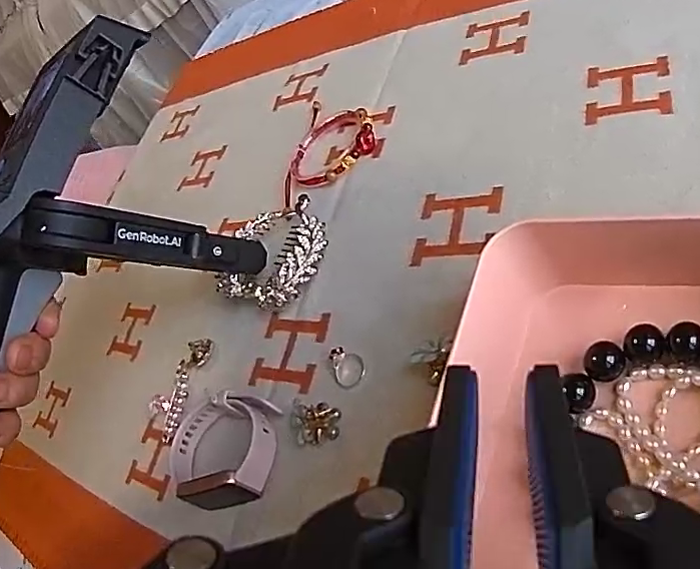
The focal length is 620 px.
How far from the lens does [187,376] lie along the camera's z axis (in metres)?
0.36

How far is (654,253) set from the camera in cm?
19.6

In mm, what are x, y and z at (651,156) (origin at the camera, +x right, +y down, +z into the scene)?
(134, -57, 247)

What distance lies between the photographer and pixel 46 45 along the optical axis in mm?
1735

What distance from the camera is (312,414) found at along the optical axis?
28.5 centimetres

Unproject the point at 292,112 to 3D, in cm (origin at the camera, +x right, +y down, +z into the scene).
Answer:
(-4.7, -12.9, 45.7)

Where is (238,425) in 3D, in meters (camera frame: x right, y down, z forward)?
(-0.061, 0.074, 0.317)

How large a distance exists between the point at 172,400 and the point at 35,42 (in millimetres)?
1897

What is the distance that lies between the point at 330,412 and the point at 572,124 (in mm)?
184

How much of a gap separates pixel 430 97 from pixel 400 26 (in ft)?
0.36

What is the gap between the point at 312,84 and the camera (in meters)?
0.46

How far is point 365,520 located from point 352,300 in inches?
9.34

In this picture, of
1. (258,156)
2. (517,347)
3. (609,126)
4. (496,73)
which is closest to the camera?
(517,347)

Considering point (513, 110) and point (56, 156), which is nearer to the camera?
point (56, 156)

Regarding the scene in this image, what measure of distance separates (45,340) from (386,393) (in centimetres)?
16.1

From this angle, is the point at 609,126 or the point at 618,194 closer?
the point at 618,194

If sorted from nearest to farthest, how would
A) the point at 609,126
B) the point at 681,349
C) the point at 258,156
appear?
1. the point at 681,349
2. the point at 609,126
3. the point at 258,156

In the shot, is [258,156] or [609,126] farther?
[258,156]

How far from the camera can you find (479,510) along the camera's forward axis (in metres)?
0.21

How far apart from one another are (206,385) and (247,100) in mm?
274

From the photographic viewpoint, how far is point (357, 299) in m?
0.31

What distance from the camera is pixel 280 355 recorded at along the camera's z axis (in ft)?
1.07

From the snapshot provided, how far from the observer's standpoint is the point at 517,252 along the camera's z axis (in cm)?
22.1
